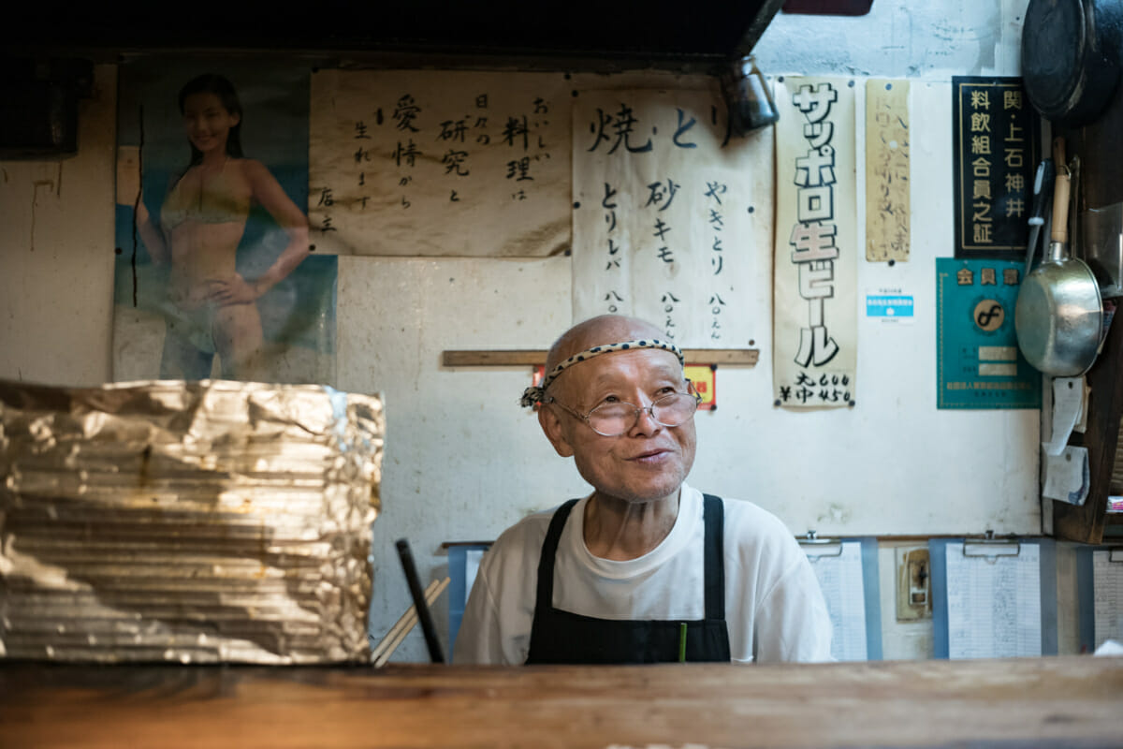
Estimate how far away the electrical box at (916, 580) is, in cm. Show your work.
Edge pixels: (911, 548), (914, 621)
Actual size ~ 25.8 cm
Size in the image = sqrt((914 - 911)**2 + (621 - 548)**2) = 73 px
Focal length ~ 690 px
Distance = focal length * actual size / size in the image = 690 * 25.8 / 73 = 243.9 cm
